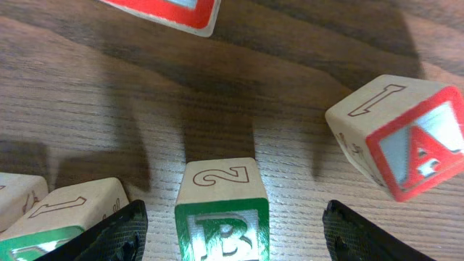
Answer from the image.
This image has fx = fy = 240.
If someone wants the gripper to back off from the cube at (23, 188), which way, right or left, should they move it in the camera's view?
Options: left | right
right
If the photo is rotated 180 degrees, on which side of the cube at (23, 188) does the block at (222, 203) appear, right or left?
Options: right | left
left
